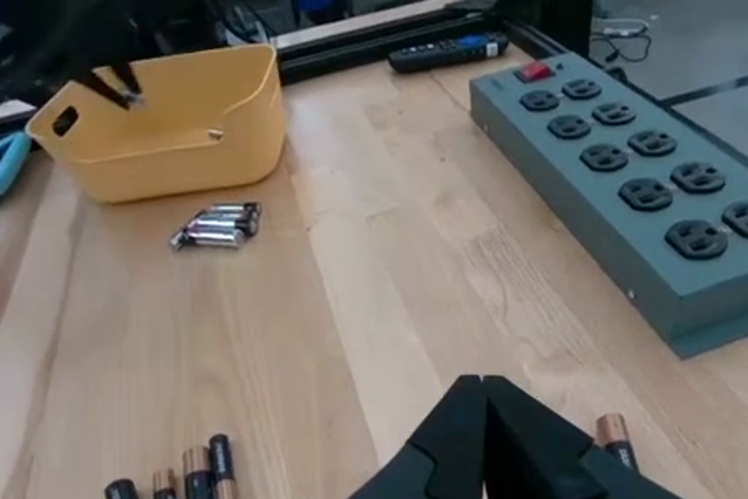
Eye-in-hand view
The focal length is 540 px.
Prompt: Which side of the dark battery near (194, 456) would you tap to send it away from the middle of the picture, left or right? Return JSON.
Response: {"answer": "right"}

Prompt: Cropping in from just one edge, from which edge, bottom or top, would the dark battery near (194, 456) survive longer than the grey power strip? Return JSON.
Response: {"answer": "top"}

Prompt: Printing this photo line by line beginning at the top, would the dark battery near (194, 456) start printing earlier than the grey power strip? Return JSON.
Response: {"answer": "no"}

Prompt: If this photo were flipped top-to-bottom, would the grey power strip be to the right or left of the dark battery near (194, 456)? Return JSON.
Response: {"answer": "right"}

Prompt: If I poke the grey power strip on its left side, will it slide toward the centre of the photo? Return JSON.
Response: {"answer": "no"}

